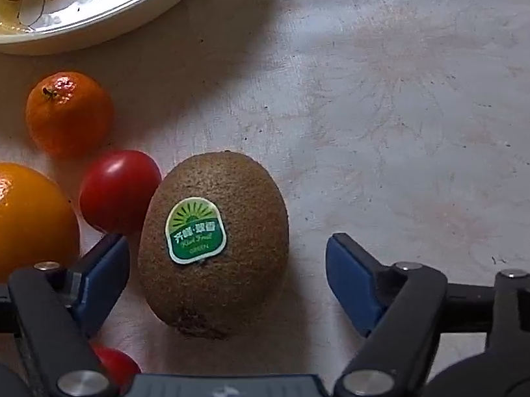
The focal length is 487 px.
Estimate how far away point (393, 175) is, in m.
0.18
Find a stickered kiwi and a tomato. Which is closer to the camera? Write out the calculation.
Stickered kiwi: at (214, 241), depth ≈ 13.8 cm
Tomato: at (120, 190), depth ≈ 17.0 cm
Comparison: 13.8 < 17.0
Answer: stickered kiwi
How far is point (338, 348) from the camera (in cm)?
15.2
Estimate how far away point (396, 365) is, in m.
0.06
